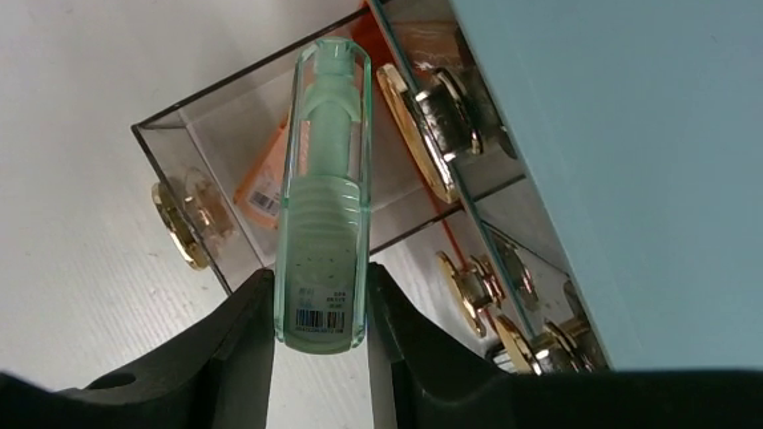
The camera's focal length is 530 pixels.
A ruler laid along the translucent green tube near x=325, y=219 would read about nine centimetres.
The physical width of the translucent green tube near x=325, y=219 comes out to two centimetres.
